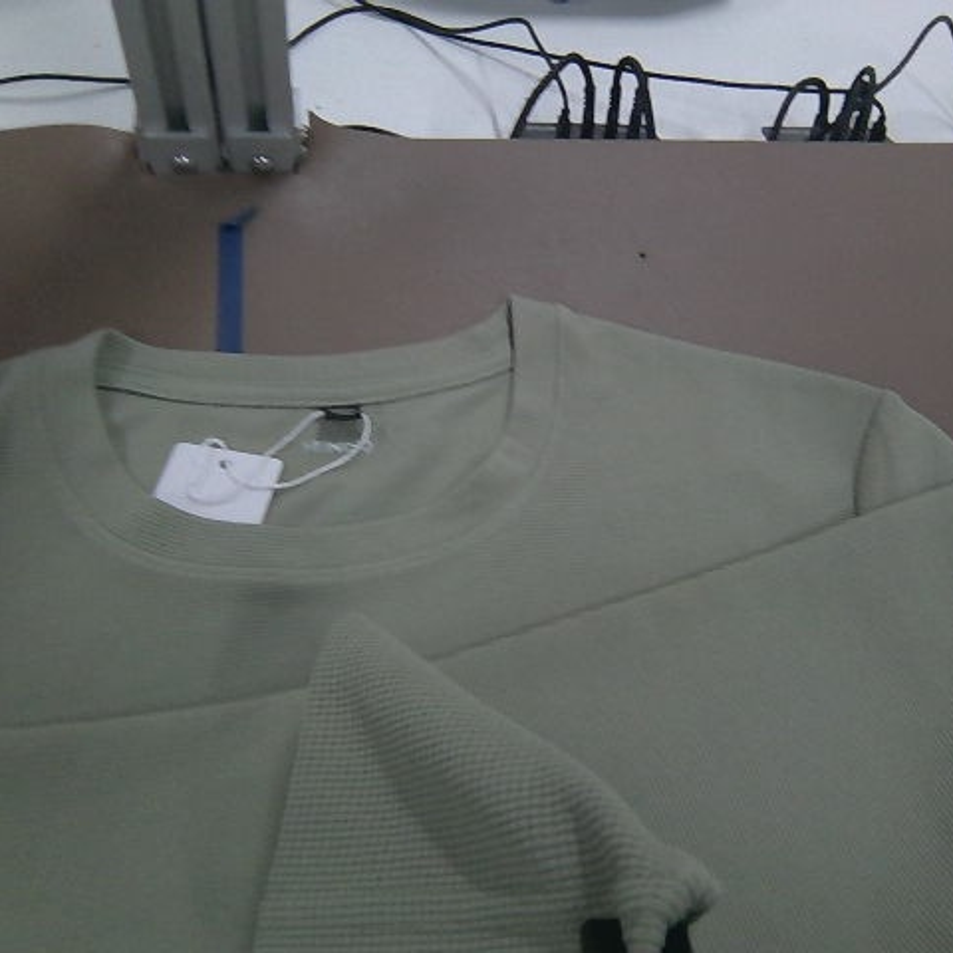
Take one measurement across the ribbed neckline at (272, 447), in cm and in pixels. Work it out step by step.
Physical span ≈ 18.6 cm
Edges: (56, 465), (551, 426)
Span in the image = √((551 - 56)² + (465 - 426)²) = 497 px
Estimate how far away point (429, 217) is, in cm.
42.8
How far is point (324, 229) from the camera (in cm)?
41.2
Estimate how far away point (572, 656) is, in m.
0.33
